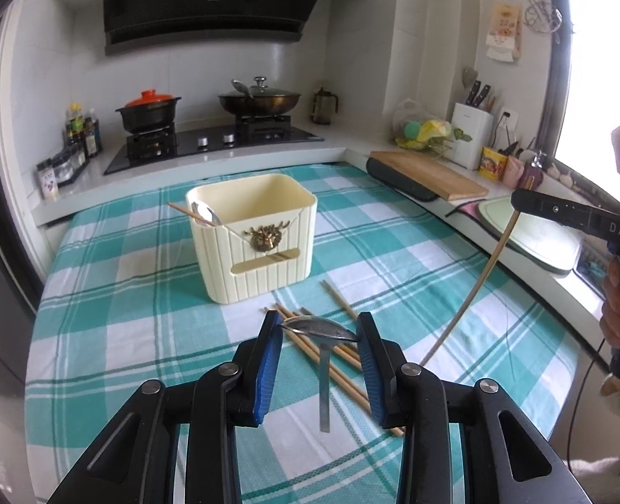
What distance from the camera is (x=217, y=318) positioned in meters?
0.322

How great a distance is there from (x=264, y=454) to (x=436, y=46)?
127.8 centimetres

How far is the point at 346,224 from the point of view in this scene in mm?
534

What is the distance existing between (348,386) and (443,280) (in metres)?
0.262

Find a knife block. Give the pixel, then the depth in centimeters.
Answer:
(472, 134), 77.3 centimeters

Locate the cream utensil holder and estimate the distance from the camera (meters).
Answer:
(256,243), 0.307 meters

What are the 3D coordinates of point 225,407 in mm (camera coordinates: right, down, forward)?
(-24, 44, 62)

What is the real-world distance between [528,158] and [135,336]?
116.2 cm

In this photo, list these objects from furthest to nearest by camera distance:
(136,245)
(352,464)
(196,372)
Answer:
(136,245) → (196,372) → (352,464)

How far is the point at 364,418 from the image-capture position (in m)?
0.229

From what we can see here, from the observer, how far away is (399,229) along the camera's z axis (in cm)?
53.2

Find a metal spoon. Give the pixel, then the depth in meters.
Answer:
(316,327), 0.105 meters

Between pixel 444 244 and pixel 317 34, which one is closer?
pixel 444 244

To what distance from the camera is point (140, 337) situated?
278mm

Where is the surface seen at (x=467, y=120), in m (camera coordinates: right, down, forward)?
(0.582, -0.494, 0.768)

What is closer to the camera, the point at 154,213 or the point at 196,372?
the point at 196,372

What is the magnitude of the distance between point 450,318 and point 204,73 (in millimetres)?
1255

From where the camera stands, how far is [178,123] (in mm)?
989

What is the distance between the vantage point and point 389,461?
0.188m

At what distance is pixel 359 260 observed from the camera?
443 mm
